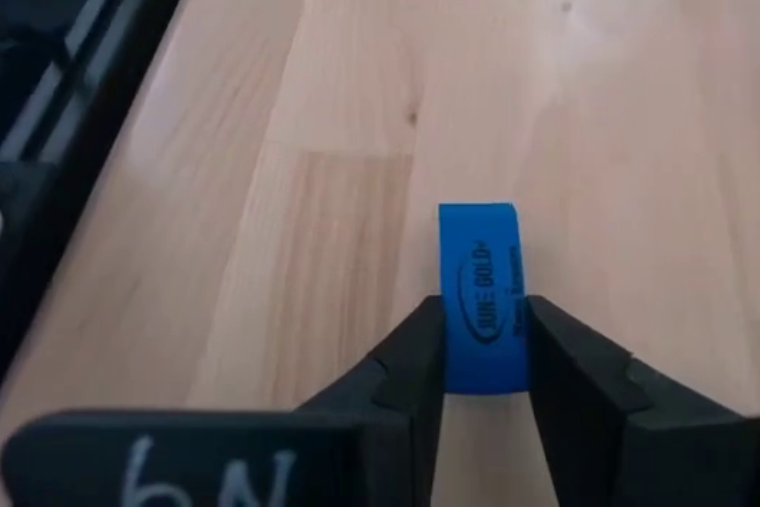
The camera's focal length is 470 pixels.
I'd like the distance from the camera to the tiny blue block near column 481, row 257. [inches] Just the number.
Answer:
4.2
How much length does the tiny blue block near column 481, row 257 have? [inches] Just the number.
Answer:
1.7
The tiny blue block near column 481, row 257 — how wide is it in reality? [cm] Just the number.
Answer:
1.8
